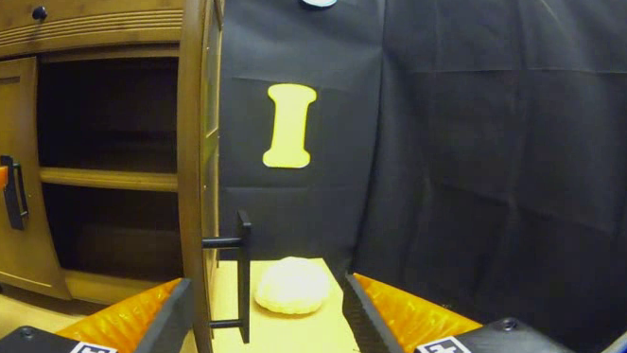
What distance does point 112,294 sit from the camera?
19.89 inches

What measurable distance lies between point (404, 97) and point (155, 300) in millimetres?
1120

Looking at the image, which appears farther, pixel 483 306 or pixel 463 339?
pixel 483 306

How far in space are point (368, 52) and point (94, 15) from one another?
99.5cm

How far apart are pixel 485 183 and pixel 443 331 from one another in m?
0.856

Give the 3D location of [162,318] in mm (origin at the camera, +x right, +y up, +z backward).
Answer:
(-59, -69, -102)

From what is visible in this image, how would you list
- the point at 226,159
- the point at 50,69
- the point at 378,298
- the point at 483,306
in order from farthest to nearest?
the point at 226,159 → the point at 483,306 → the point at 50,69 → the point at 378,298

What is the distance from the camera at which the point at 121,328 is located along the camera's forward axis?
0.283 feet

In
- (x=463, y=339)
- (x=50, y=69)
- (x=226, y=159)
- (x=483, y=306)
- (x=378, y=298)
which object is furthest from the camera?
(x=226, y=159)

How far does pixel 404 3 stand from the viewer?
99.3cm

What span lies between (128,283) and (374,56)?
1.185m

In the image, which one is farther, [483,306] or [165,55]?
[483,306]

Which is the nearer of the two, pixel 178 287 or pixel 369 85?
pixel 178 287

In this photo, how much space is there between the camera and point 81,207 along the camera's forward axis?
0.707m

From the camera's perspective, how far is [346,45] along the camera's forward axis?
1.055m

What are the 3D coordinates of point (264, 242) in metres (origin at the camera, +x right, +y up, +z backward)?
(-0.182, -0.292, -1.135)

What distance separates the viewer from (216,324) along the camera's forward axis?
201mm

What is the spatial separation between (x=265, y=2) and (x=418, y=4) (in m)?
0.586

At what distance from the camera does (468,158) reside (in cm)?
86.0

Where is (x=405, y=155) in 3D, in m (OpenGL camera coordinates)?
(0.346, 0.081, -1.099)

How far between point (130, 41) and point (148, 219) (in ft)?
2.040

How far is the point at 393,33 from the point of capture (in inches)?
42.25

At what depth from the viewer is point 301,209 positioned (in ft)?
3.772
